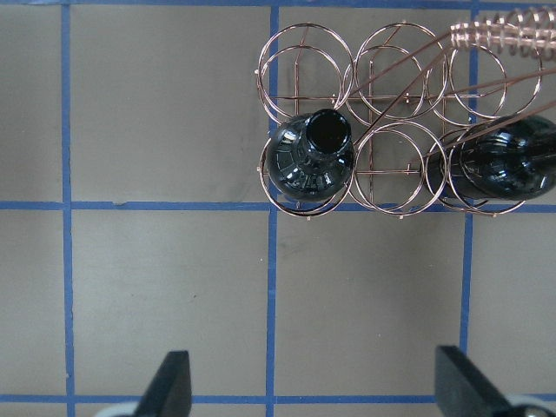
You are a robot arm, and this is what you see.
whether point <482, 155> is farther from the viewer than point <509, 303>
=> No.
Let me know the depth of point <148, 62>. Answer in centimeters. Number only.
=> 46.9
Depth to point <7, 100>, please. Answer in centimeters. Number only.
=> 46.9
What is the distance between point <509, 303> and point <529, 61>, measured point to point? Answer in centimeters. Number only.
=> 29.5
From where this photo was taken, how far away is point <398, 152>? Answer in centimeters. Number only.
=> 48.0
